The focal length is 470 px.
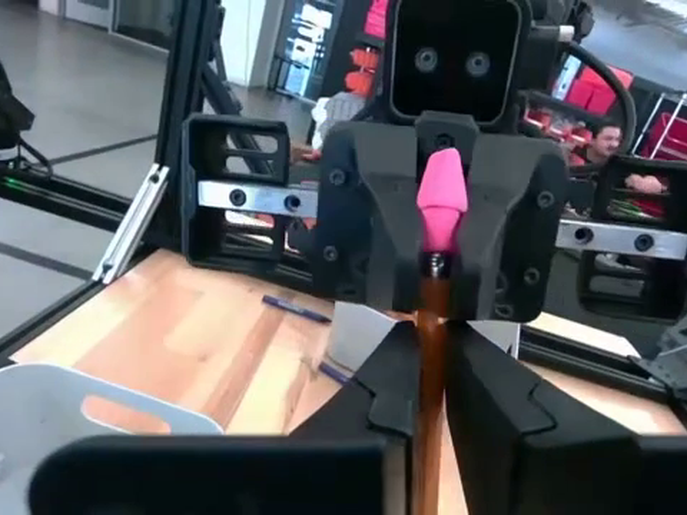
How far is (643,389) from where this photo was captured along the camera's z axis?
59.2 cm

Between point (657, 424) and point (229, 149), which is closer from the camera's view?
point (229, 149)

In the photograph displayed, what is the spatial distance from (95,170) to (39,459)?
2.783 m

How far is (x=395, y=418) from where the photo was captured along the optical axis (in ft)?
0.200

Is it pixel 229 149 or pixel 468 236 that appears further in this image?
pixel 229 149

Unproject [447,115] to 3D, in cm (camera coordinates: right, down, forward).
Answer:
(3.9, -5.4, 17.2)

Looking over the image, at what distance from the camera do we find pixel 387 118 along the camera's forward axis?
0.589 ft

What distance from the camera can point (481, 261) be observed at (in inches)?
3.67

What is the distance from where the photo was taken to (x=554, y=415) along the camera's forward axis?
0.196 feet

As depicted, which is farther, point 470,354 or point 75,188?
point 75,188

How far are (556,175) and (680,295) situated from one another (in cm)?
6.6

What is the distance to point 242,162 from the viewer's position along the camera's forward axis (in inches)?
7.08

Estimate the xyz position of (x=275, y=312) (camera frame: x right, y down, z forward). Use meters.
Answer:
(-0.078, 0.065, 0.551)

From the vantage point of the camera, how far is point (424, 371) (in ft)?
0.308

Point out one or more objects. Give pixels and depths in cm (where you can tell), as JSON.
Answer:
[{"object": "orange pencil", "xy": [427, 344]}, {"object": "pink eraser cap", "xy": [441, 189], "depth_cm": 11.3}, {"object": "orange shaft", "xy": [427, 375]}]

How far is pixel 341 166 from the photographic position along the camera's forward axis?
0.488ft

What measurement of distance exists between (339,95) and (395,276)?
2.687 m

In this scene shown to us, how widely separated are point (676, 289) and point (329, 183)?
0.127m
